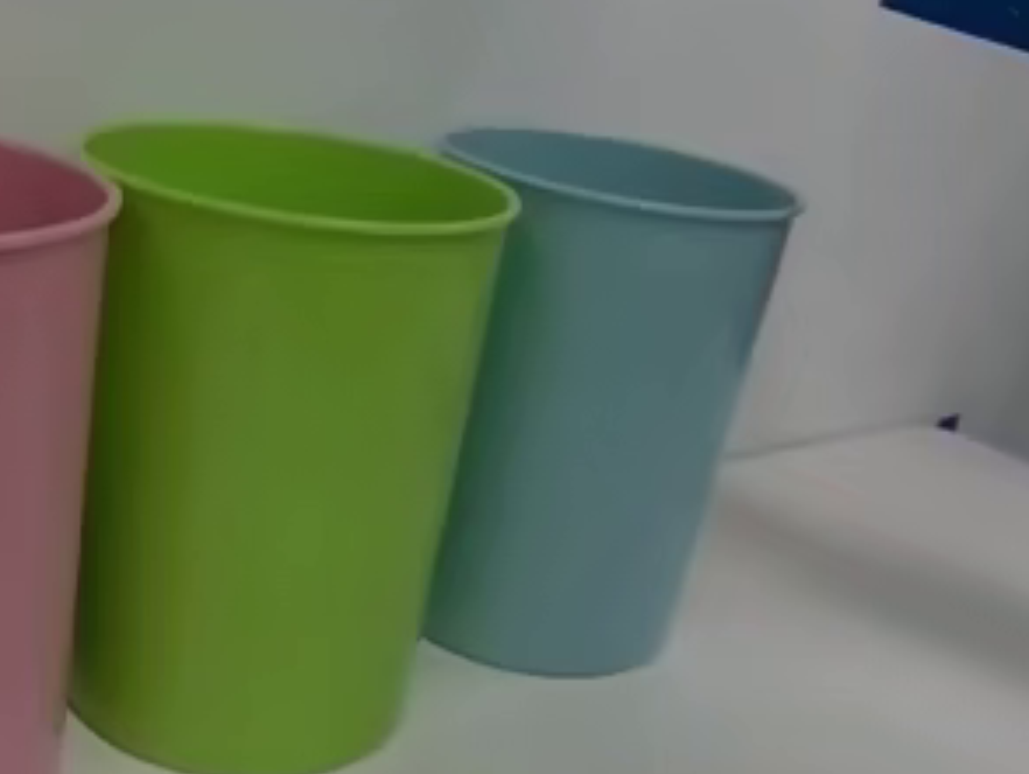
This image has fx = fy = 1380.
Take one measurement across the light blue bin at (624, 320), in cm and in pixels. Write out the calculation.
Real span ≈ 25.5 cm
Opposite edges: (604, 669), (624, 140)
Span in pixels = √((624 − 604)² + (669 − 140)²) = 529 px
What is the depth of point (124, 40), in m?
0.552
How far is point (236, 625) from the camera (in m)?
0.504
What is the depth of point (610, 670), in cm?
64.5
